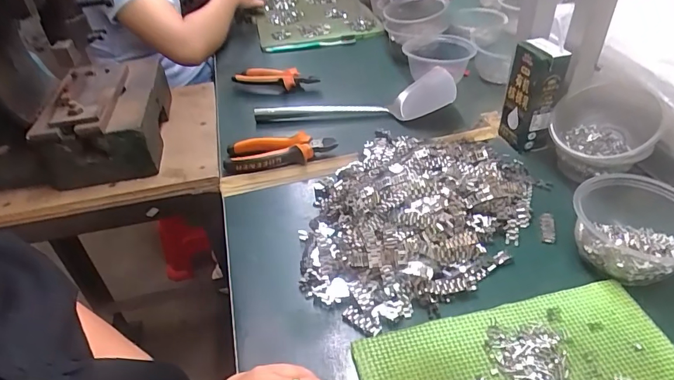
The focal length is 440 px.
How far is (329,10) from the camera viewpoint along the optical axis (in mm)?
1195

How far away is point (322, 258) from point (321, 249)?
11mm

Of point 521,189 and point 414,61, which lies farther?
point 414,61

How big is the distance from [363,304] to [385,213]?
0.100 metres

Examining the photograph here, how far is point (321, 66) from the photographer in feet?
3.286

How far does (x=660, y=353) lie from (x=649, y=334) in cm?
1.8

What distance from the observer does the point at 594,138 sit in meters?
0.546

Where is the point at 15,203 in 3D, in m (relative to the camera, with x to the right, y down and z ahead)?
(-0.443, 0.019, 0.600)

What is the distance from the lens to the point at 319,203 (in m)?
0.534

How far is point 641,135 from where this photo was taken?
20.67 inches

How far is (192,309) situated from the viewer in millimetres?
1362

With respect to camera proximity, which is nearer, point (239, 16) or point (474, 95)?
point (474, 95)

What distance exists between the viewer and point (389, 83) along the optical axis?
952mm

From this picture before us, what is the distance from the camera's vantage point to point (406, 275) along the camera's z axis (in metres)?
0.412

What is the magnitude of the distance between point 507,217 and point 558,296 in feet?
0.345

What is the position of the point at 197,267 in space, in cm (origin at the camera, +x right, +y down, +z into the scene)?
(-48.8, 27.1, 152.5)

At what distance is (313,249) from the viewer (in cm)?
46.2

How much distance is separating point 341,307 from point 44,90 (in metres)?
0.559

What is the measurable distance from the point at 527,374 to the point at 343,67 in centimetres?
78.1

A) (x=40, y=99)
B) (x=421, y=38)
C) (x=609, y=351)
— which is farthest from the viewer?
(x=421, y=38)

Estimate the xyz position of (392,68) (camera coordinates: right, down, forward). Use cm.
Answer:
(11.6, -25.5, 91.4)

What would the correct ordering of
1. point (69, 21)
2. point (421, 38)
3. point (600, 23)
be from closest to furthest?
point (600, 23), point (69, 21), point (421, 38)

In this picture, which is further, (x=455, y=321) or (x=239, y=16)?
(x=239, y=16)
